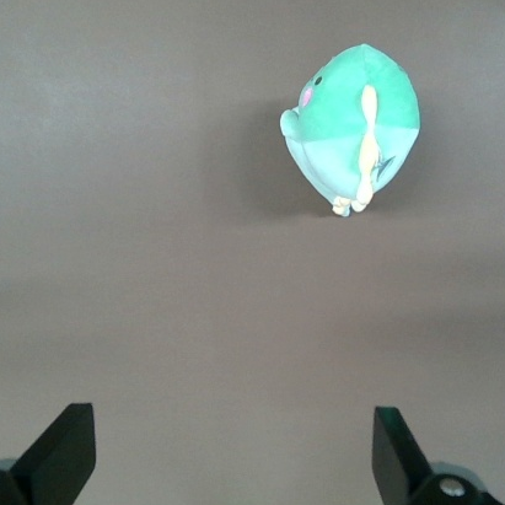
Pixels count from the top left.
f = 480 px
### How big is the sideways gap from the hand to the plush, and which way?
Centering the tool tip on the plush calls for a sideways translation of 8.1 cm right.

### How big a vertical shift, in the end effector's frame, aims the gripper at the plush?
In the tool frame, the up-or-down offset from the tool line to the plush is 12.9 cm up.

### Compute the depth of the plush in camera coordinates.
Judging by eye, the plush is 38.5 cm from the camera.

